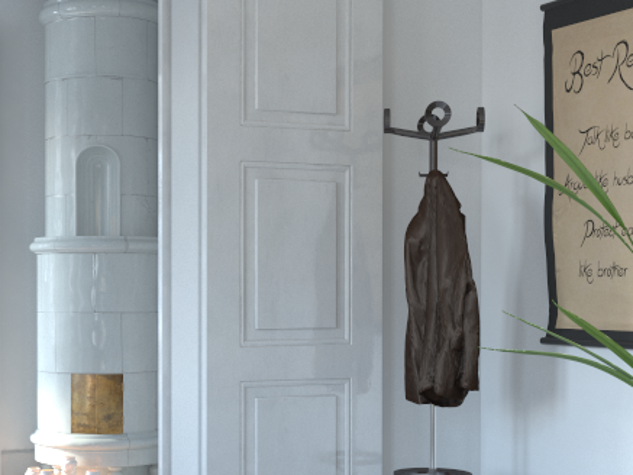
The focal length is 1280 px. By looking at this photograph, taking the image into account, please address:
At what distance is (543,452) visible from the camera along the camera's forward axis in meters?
4.43

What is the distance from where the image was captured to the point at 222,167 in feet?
13.6

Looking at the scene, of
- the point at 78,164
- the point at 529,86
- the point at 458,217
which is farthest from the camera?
the point at 78,164

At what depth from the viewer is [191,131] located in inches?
168

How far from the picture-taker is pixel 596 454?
4.22m

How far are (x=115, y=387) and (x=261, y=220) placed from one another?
8.65 feet

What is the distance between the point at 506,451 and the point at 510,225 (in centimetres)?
80

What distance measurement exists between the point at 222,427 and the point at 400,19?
1580 mm

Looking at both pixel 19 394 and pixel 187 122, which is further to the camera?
pixel 19 394

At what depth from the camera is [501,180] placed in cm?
467

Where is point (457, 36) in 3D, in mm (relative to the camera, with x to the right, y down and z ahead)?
(495, -715, 4737)

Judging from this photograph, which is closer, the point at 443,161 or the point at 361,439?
the point at 361,439

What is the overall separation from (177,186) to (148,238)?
2.38 meters

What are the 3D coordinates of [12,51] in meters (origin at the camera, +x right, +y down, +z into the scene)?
(-1.67, -1.03, 7.00)

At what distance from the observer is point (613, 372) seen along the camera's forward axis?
343 cm

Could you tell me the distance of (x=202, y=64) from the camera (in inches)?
164

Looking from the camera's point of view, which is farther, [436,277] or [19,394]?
[19,394]

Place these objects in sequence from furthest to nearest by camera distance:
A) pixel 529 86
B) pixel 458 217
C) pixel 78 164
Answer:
pixel 78 164, pixel 529 86, pixel 458 217

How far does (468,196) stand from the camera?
4.74 meters

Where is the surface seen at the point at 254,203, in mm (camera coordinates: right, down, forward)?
(-205, -111, 4217)

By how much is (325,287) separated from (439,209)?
0.47m

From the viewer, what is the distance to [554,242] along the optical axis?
437 cm

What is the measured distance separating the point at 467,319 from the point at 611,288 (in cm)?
46
